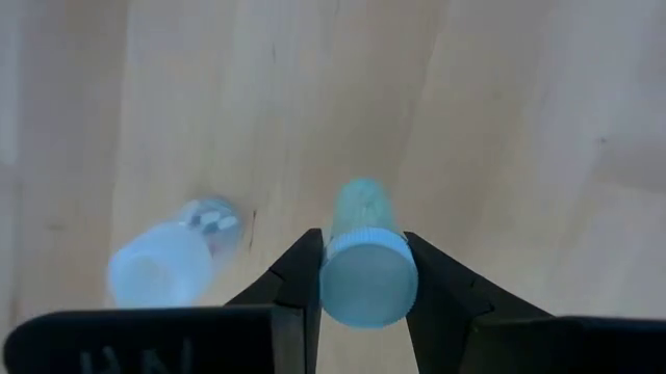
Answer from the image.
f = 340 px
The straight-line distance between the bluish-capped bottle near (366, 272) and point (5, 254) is 21.4 cm.
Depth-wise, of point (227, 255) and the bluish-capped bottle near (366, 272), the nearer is the bluish-capped bottle near (366, 272).
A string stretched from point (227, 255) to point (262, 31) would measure 10.9 cm.
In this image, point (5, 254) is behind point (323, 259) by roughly 9.8 cm.
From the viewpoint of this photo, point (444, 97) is 15.9 cm away.
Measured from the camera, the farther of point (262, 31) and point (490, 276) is point (490, 276).
